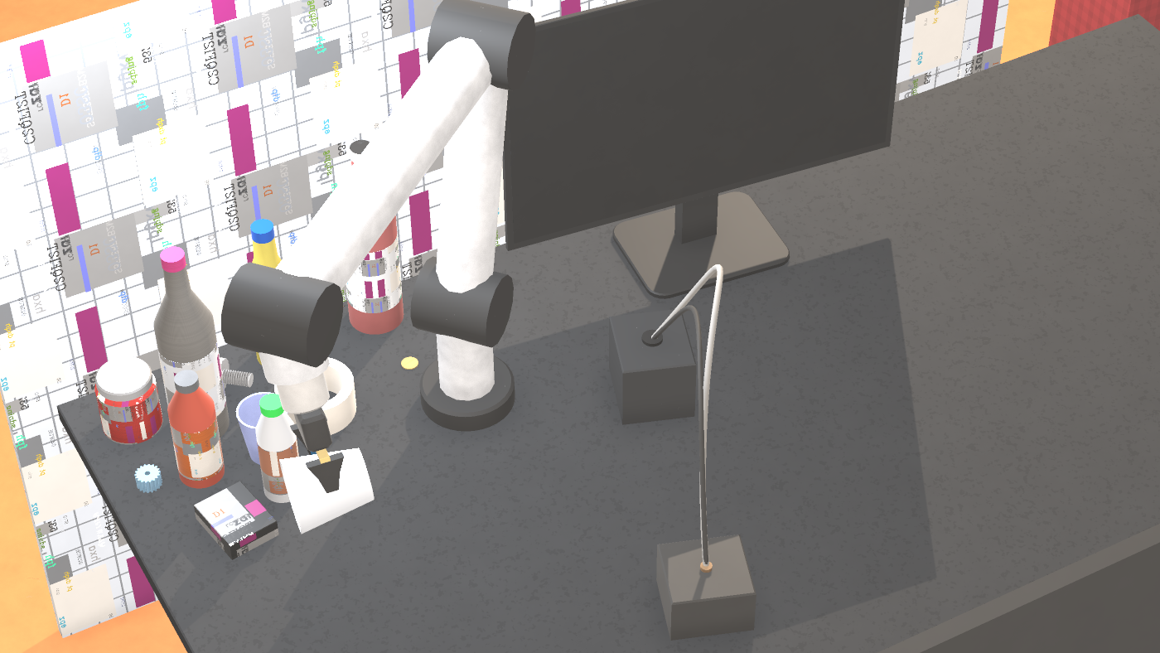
the jar at pixel (128,400) maximum length	0.11 meters.
the jar at pixel (128,400) width estimate	0.08 meters.
width of the box at pixel (236,519)	0.08 meters.
the coin at pixel (409,363) depth (from camera)	3.25 meters.
